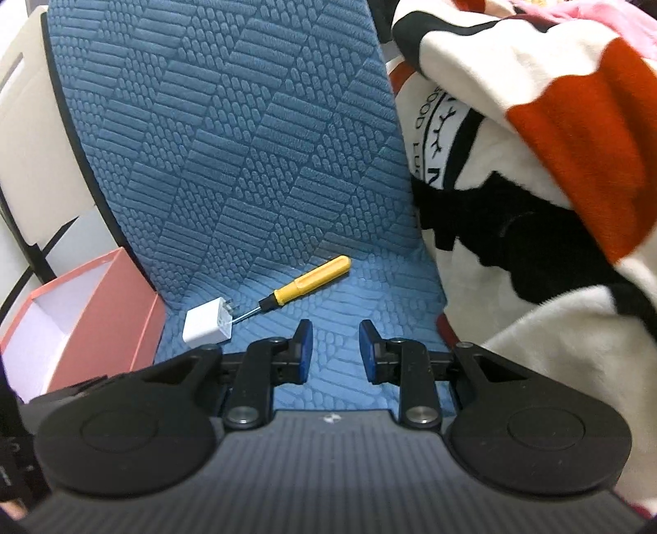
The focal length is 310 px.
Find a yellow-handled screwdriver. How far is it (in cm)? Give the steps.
Location: (336, 268)
Endpoints: (231, 323), (350, 260)
Size in pixels = √((350 − 231)² + (323 − 260)²) = 135 px
Real size ≈ 15.8 cm
Depth = focal length × real size / size in pixels = 310 × 15.8 / 135 = 36.3 cm
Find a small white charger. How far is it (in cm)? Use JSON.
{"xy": [208, 323], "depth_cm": 31.1}
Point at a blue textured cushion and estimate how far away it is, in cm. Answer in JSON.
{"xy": [238, 132], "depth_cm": 27.9}
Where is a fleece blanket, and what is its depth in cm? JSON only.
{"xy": [528, 121], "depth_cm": 11.8}
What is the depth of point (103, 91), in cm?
23.1
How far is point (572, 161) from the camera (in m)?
0.100
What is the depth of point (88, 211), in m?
0.325
